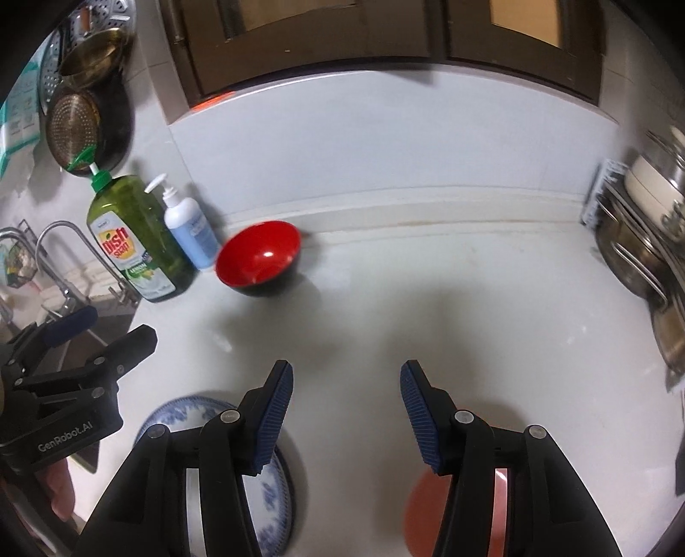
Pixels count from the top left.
1. So how far is the spot at column 371, row 137 from the spot at column 175, row 201?
A. 0.275 meters
B. 0.906 meters
C. 0.500 meters
A.
2. Would you say the spot at column 259, row 95 lies more than 0.6 meters from where the camera is?
A. Yes
B. No
B.
3. Estimate how far from the lens the spot at column 368, row 230 is.
A. 0.659 meters
B. 1.106 meters
C. 0.392 meters
C.
4. Estimate the distance that separates the spot at column 317, row 130 and the spot at column 259, row 95.
A. 0.088 meters
B. 0.128 meters
C. 0.061 meters
D. 0.042 meters
A.
5. What's the z-distance of the spot at column 192, row 308 from the camera?
A. 0.158 meters
B. 0.345 meters
C. 0.756 meters
D. 1.657 meters
B.
6. The spot at column 371, row 137 — depth?
A. 0.516 meters
B. 0.293 meters
B.
7. Is the spot at column 175, row 201 less than 0.19 meters from the camera?
A. Yes
B. No
B.
